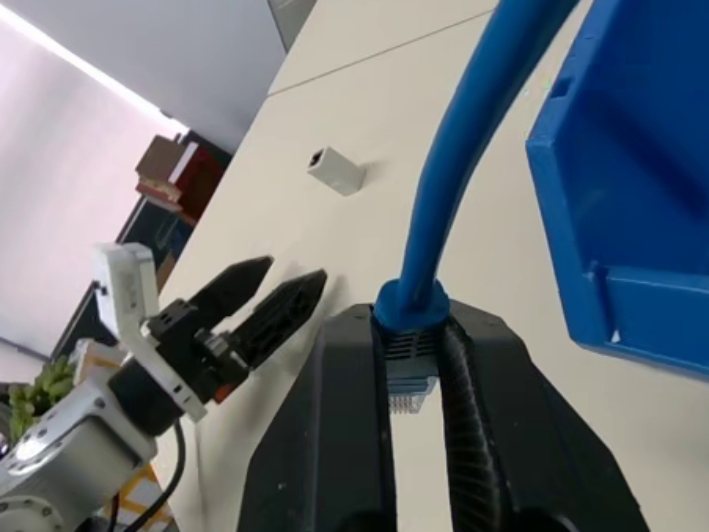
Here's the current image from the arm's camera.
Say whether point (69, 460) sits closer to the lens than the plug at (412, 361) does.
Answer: No
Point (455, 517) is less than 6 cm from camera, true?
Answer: No
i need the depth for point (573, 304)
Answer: Roughly 16.7 cm
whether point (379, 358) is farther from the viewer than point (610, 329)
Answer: No
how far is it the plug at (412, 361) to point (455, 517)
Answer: Roughly 2.6 cm
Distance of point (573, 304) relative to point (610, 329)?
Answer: Roughly 1.1 cm
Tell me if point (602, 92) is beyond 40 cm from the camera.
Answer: No
